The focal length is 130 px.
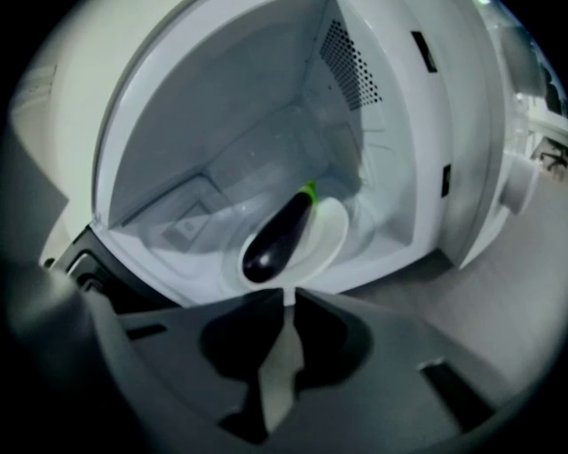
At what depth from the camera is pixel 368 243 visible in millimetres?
108

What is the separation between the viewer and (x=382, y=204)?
0.363 ft

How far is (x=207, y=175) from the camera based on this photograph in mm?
290

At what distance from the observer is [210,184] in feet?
0.983

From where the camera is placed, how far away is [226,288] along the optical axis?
0.169 metres

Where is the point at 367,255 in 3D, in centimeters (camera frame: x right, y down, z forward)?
(6.9, 2.7, 10.1)

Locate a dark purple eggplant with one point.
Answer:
[277,238]

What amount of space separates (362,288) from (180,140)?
301 millimetres

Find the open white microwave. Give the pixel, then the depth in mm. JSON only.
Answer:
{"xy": [267, 116], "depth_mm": 215}

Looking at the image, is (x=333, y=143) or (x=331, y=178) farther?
(x=331, y=178)

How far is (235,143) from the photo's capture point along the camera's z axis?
0.812 feet

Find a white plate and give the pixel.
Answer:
(327, 240)

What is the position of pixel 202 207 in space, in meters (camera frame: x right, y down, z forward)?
(-0.194, -0.040, 0.279)

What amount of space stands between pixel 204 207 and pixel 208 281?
6.91 inches

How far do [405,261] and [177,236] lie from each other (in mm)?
323

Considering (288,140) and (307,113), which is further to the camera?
(288,140)

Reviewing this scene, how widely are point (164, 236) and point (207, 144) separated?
185 millimetres

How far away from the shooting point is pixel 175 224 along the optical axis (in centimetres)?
20.5

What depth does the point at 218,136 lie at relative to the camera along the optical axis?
21.5 centimetres

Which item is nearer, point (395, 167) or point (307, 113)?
point (395, 167)
